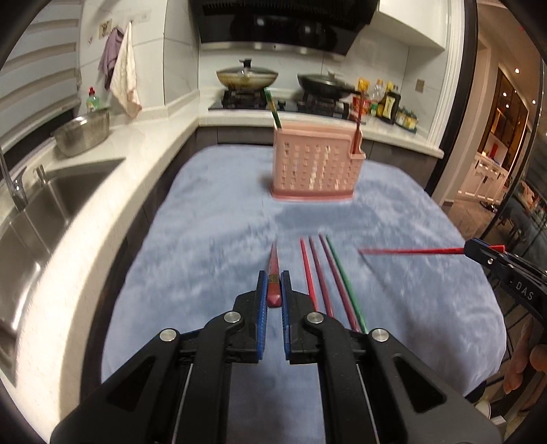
Seen from the camera, of the spot at (447, 281) and the white-tiled kitchen wall @ (177, 61) the further one is the white-tiled kitchen wall @ (177, 61).
Seen from the camera, of the spot at (330, 178) and the spot at (238, 232) the further one is the spot at (330, 178).
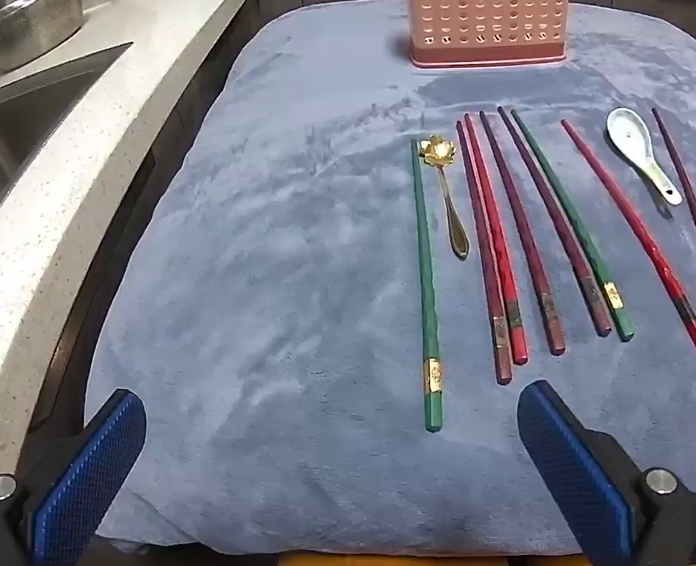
Seen from the camera, of the spot at (481, 510) and the gold spoon @ (446, 196) the further one is the gold spoon @ (446, 196).
Seen from the camera, of the blue cloth @ (253, 293) and the pink holder @ (483, 4) the further one is the pink holder.
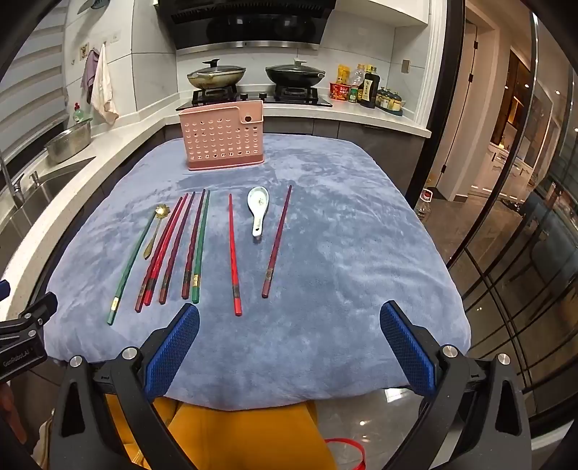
Seen from the camera, of the blue cloth @ (343, 253) and the white ceramic spoon @ (258, 210) the further one is the white ceramic spoon.
Seen from the camera, of the spot at (474, 203) and the spot at (326, 55) the further one is the spot at (474, 203).
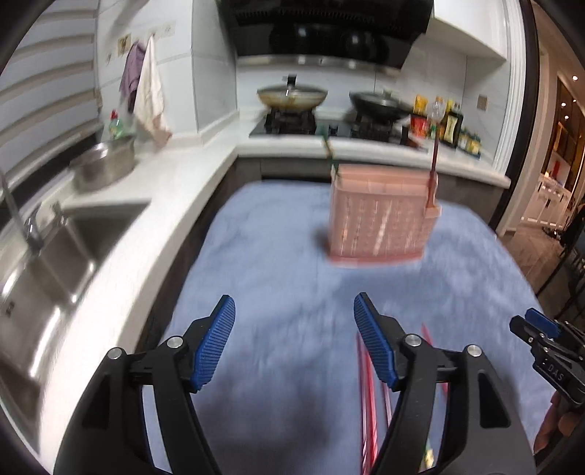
Seen from the camera, of the spot at (180, 152) and the pink basket @ (380, 223) the further one is the spot at (180, 152).
Seen from the camera, of the spot at (402, 339) and the spot at (255, 257) the further one is the spot at (255, 257).
